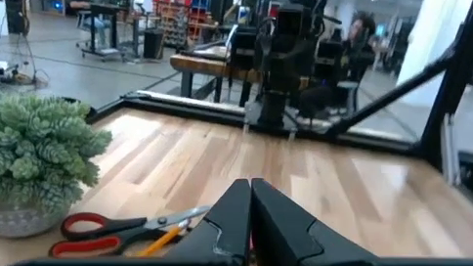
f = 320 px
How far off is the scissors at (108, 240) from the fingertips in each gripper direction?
Left 13.3 centimetres; down 15.3 centimetres; forward 17.5 centimetres.

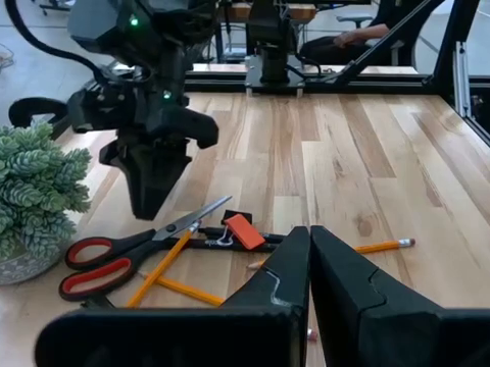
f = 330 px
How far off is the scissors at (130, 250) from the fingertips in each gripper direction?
Left 17.3 centimetres; down 12.6 centimetres; forward 20.4 centimetres.

